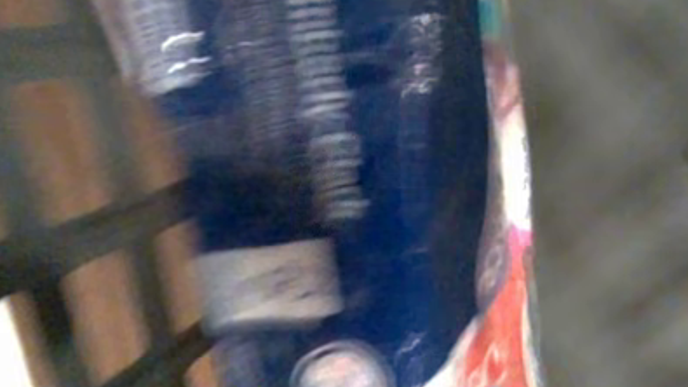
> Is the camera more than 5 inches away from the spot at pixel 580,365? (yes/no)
yes
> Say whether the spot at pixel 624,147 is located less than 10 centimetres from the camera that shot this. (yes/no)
no
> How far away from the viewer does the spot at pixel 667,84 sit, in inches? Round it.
6 inches
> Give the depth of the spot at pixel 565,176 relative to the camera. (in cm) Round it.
16 centimetres
